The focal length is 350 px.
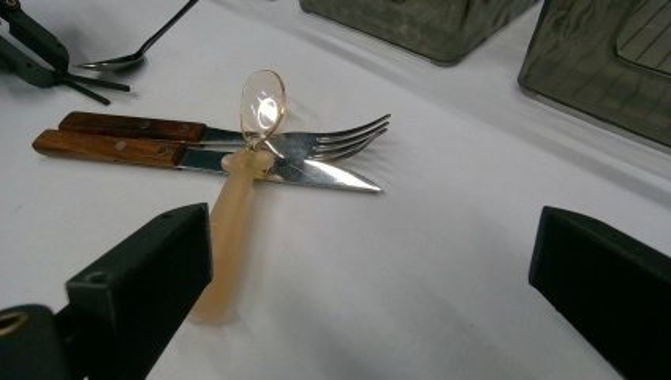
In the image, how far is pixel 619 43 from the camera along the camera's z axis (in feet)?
0.480

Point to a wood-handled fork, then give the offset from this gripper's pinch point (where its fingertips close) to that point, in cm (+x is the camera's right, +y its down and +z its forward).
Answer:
(125,125), offset (-13.0, -4.4, 8.5)

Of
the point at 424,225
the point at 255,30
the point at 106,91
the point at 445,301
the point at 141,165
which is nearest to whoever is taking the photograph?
the point at 445,301

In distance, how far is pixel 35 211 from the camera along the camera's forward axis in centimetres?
18.0

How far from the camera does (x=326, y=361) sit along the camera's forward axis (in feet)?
0.388

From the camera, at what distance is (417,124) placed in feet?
0.603

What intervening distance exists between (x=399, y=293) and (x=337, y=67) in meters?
0.155

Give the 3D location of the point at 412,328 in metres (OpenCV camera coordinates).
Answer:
(0.027, 0.049, 0.121)

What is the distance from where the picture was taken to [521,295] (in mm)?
124

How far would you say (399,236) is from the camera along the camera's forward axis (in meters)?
0.145

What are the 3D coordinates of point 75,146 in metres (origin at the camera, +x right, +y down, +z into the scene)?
(-0.147, -0.025, 0.193)

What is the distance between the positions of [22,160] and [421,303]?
9.58 inches

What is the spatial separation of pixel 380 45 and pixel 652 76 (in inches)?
5.75

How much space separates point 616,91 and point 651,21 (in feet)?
0.102

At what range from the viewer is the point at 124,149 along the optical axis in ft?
0.611

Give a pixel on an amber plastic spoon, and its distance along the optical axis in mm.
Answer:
(238, 182), 157 mm

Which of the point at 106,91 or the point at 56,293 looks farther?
the point at 106,91

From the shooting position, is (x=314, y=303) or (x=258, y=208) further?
(x=258, y=208)

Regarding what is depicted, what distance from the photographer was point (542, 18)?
0.532ft
